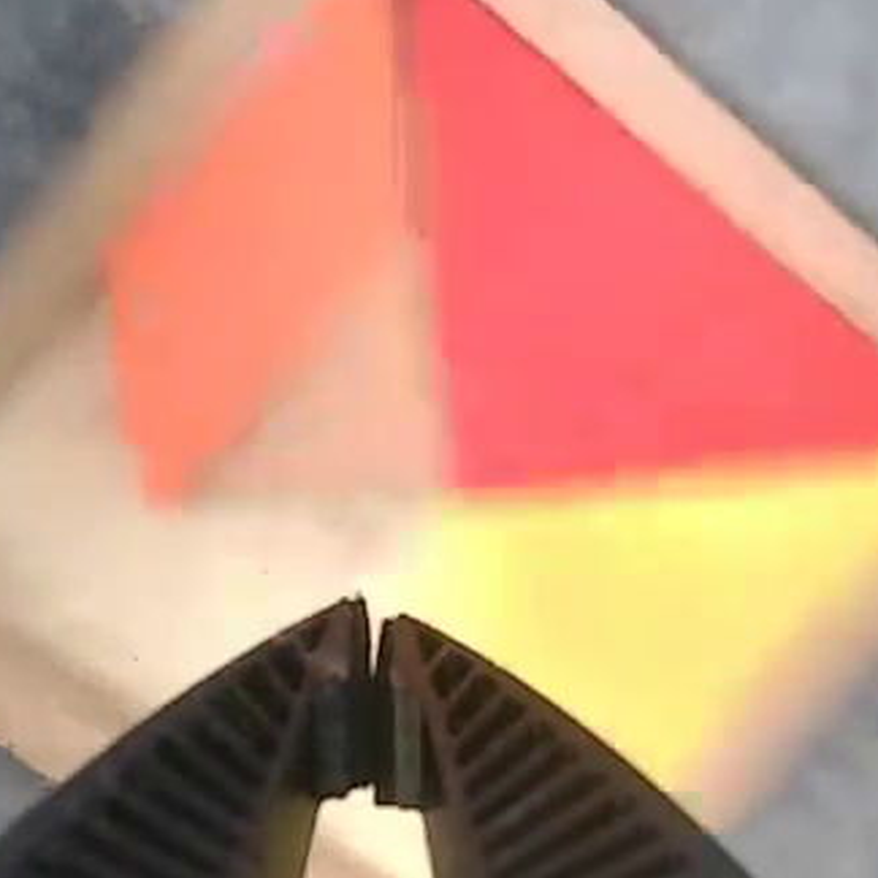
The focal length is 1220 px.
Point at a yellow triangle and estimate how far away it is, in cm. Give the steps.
Location: (686, 592)
Edge pixels: (679, 480), (710, 739)
Apparent size = √((710 − 679)² + (739 − 480)²) = 261 px
True size ≈ 3.6 cm
Depth = focal length × true size ÷ apparent size = 1220 × 3.6 ÷ 261 = 16.8 cm
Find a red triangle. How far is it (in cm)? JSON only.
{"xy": [632, 283], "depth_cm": 15.2}
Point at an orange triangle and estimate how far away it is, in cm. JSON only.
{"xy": [266, 256], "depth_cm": 14.9}
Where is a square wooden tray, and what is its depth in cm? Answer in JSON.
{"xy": [109, 212], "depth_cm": 14.9}
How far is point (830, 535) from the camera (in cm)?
15.9
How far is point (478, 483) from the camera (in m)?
0.156
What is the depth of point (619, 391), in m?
0.154
